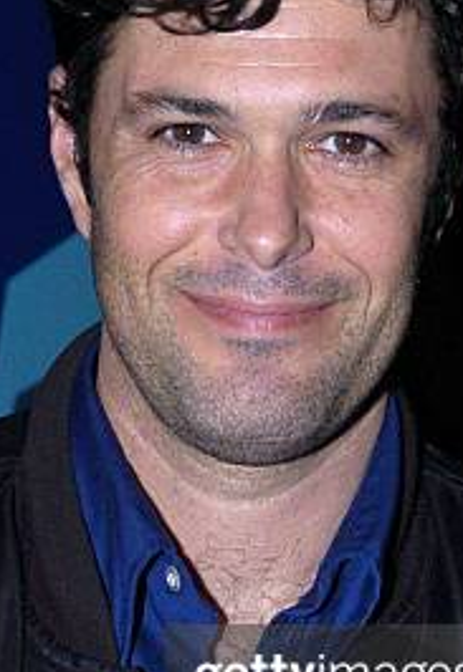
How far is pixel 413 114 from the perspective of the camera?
130 cm

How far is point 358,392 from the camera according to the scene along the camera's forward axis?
1293 millimetres

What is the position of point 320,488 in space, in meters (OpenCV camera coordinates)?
(0.06, 0.10, 1.32)

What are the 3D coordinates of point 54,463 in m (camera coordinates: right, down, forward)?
(-0.11, 0.08, 1.26)

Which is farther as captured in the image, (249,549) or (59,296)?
(59,296)

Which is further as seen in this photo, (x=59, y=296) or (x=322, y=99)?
(x=59, y=296)

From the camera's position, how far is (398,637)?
1.27 meters

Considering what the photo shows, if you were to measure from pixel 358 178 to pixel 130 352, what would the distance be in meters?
0.17

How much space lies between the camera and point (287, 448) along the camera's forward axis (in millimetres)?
1269

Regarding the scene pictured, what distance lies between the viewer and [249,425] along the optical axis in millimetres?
1262

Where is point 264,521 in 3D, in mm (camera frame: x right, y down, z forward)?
(21, 116, 1315)

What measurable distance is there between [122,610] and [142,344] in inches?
6.4

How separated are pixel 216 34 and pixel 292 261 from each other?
0.14m

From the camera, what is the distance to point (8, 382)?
1715 mm

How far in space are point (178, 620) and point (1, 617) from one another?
106mm

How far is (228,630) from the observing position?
1.28 metres

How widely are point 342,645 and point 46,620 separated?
181 millimetres

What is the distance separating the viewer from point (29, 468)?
1259mm

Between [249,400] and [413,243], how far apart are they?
15cm

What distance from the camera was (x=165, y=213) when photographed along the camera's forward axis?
4.14 ft

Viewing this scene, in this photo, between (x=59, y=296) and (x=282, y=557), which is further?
(x=59, y=296)
